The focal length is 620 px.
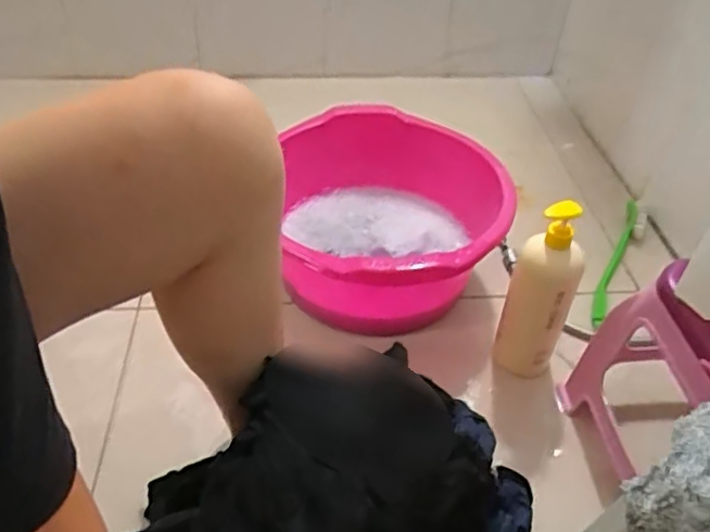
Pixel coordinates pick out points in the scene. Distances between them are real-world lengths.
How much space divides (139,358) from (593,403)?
628 millimetres

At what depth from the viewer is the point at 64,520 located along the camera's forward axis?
12.78 inches

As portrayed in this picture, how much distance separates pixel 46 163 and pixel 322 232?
0.667 metres

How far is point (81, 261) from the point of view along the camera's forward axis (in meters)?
0.407

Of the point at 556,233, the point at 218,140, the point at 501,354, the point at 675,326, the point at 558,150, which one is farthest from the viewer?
the point at 558,150

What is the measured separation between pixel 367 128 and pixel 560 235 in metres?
0.422

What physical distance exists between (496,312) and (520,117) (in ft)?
1.921

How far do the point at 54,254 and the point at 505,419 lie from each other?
28.96 inches

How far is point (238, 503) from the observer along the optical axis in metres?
0.471

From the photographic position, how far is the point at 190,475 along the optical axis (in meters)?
0.691

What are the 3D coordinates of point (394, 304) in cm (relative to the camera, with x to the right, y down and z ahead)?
(5.3, 5.2, 82.9)

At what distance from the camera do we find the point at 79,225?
15.68 inches

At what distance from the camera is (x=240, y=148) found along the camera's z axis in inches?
16.16

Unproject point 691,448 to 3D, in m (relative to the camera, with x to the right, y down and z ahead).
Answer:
(0.104, 0.057, 0.192)

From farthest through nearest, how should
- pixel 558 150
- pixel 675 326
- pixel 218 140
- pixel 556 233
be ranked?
pixel 558 150 > pixel 556 233 > pixel 675 326 > pixel 218 140

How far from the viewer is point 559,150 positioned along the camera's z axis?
133.3cm

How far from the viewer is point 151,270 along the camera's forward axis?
440mm

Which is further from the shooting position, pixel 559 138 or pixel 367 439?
pixel 559 138

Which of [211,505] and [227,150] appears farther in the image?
[211,505]

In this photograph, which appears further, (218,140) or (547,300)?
(547,300)

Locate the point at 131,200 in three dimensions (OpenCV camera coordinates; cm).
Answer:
(-14.3, -4.2, 39.8)

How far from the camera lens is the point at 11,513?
0.960 feet

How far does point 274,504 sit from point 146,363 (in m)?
0.499
